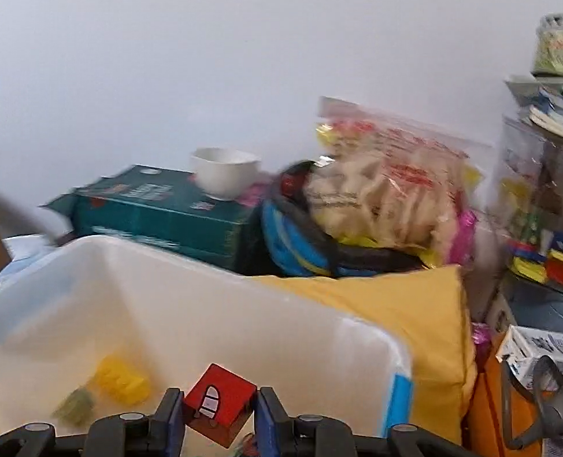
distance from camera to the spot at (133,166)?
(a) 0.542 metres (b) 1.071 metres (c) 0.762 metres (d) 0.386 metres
c
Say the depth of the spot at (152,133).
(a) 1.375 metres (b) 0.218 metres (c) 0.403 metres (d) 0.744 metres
d
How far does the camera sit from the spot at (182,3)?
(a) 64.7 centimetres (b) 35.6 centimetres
a
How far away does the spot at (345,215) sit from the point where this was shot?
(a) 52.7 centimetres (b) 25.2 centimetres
a
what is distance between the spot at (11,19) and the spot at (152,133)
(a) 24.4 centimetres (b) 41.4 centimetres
b
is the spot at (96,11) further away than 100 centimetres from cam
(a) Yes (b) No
b
